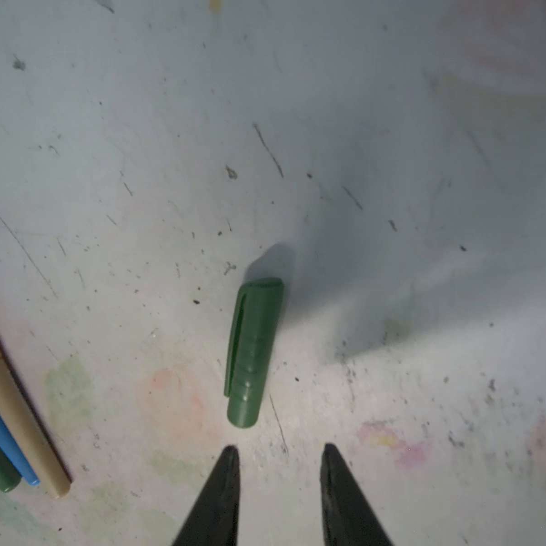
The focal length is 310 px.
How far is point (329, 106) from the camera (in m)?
0.096
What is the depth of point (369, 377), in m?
0.117
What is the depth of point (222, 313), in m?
0.125
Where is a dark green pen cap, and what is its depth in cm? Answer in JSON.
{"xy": [260, 294], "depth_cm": 10.7}
